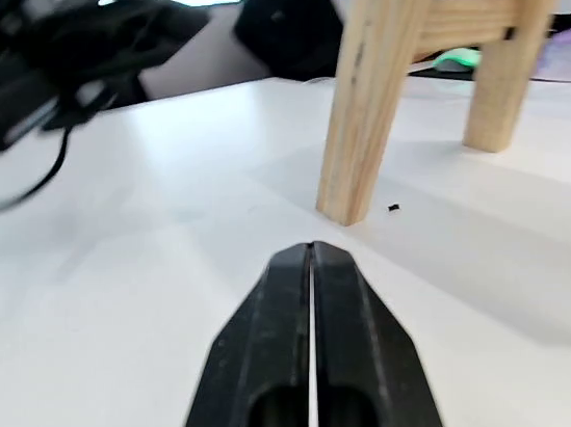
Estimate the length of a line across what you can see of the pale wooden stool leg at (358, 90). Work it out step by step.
Physical size ≈ 3.6 cm
Opposite edges: (337, 84), (397, 102)
Size in the image = √((397 - 337)² + (102 - 84)²) = 63 px
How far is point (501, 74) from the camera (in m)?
0.254
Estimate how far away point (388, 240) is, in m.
0.194
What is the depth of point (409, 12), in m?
0.148
